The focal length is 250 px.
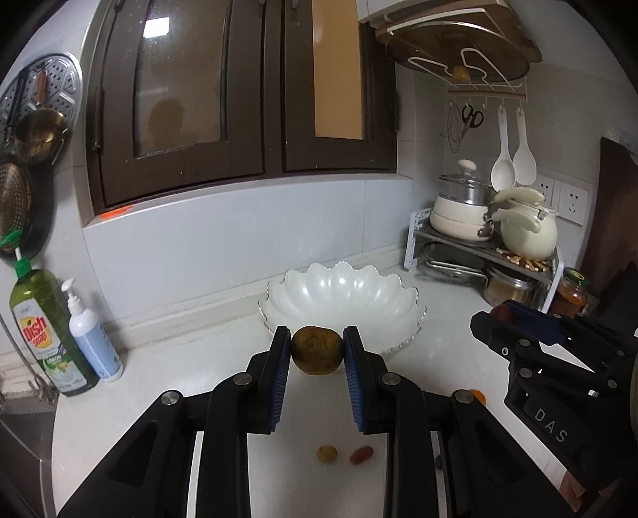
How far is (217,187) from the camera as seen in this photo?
0.41m

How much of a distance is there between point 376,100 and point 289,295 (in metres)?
0.56

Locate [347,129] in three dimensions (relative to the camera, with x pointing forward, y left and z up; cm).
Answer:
(55.3, -8.1, 36.2)

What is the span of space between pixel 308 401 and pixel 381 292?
27.2cm

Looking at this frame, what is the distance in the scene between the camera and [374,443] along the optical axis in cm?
24.1

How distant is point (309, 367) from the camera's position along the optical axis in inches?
4.48

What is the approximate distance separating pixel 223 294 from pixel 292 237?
18.0 centimetres

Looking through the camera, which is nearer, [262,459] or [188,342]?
[262,459]

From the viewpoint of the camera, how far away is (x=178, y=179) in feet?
1.28

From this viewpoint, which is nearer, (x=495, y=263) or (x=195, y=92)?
(x=195, y=92)

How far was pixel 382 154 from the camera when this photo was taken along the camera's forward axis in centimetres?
61.4

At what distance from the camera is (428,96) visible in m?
0.52

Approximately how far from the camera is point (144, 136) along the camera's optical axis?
32.6 cm

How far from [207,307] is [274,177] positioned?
30.0 cm

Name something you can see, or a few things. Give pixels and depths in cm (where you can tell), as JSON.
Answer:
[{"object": "white pump bottle", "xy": [94, 338]}, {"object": "green dish soap bottle", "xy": [44, 331]}, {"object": "empty white scalloped bowl", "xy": [339, 291], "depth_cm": 52.3}, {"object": "cream kettle", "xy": [526, 230]}, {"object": "round brownish-yellow fruit", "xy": [317, 351], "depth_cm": 11.2}]

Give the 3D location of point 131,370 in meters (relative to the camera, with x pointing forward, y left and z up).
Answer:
(0.320, 0.332, -0.179)

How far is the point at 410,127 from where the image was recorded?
56.7 cm

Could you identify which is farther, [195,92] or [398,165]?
[398,165]
